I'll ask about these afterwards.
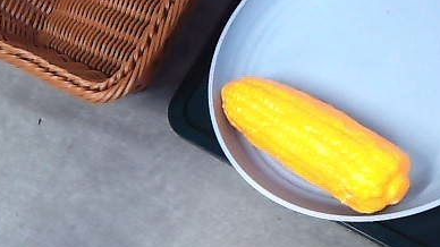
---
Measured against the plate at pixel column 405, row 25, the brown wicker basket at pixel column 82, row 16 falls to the left in the image.
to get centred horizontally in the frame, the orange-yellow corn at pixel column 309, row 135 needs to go left.
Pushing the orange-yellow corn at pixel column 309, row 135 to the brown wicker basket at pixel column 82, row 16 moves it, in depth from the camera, farther
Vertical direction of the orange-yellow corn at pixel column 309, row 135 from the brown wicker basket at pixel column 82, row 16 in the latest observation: down
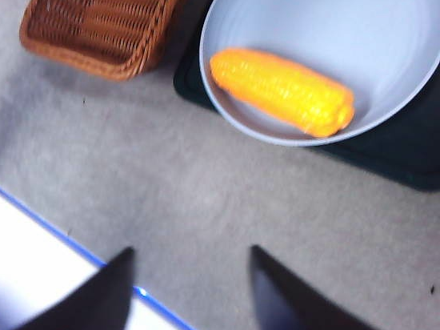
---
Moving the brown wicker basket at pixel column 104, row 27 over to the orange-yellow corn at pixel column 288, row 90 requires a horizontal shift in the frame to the right.
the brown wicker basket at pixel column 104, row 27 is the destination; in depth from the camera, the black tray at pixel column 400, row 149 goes farther
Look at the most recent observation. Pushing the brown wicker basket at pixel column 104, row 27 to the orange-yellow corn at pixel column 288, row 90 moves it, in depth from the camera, closer
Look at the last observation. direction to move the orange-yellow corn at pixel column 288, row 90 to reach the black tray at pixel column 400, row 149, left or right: right
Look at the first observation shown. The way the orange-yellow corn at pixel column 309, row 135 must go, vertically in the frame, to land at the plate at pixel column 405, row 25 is up.
